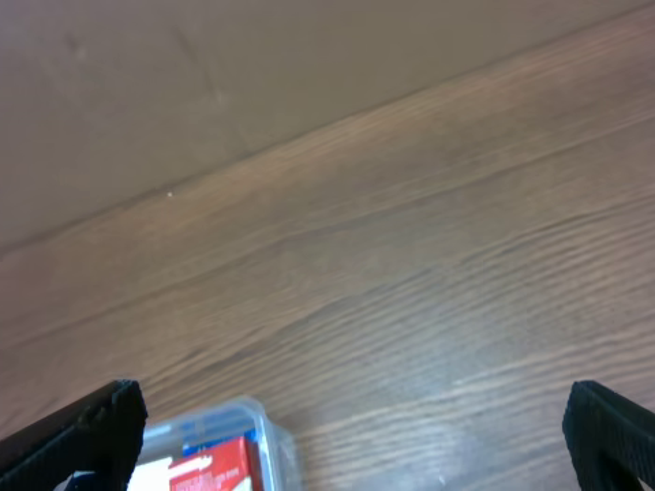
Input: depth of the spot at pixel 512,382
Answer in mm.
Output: 392 millimeters
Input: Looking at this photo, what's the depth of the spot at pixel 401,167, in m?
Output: 0.545 meters
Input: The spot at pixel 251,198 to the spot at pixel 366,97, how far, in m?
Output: 0.206 meters
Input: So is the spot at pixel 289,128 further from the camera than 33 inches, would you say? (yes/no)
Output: no
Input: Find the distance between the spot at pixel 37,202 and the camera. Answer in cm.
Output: 61.7 centimeters
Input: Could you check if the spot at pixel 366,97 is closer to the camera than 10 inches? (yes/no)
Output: no
